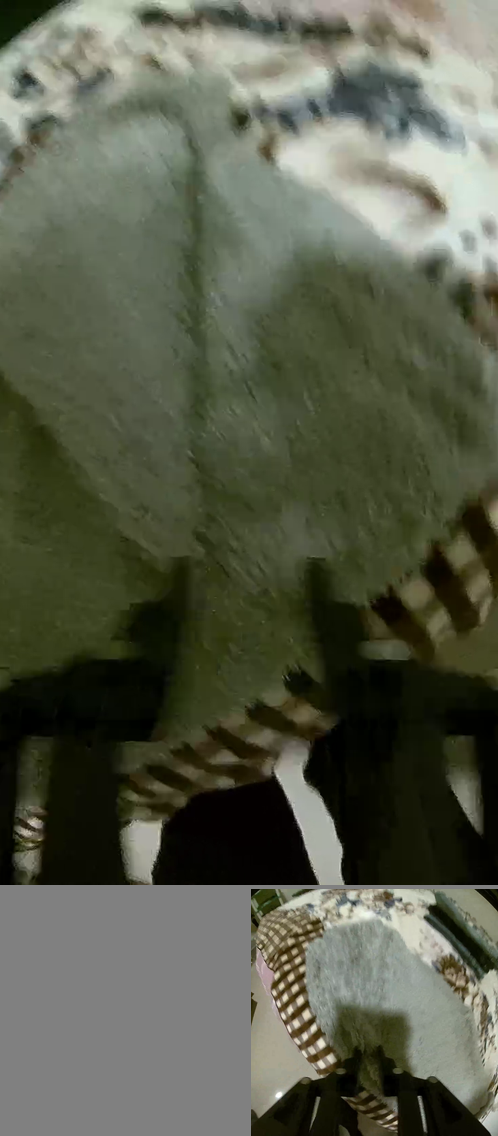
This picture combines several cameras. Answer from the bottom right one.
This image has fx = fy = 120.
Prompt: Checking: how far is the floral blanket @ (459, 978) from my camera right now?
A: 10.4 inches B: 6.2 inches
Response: A

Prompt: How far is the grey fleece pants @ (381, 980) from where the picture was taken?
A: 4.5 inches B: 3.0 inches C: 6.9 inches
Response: C

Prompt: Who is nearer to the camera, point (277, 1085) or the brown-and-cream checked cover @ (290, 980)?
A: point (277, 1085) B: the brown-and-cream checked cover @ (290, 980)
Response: B

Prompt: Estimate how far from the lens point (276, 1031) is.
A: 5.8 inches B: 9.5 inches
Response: B

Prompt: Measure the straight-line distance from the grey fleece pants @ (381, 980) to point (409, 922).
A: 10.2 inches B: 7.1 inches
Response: A

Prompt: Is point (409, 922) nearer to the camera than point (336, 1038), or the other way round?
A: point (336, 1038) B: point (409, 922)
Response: A

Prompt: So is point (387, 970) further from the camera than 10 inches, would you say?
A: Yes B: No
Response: B

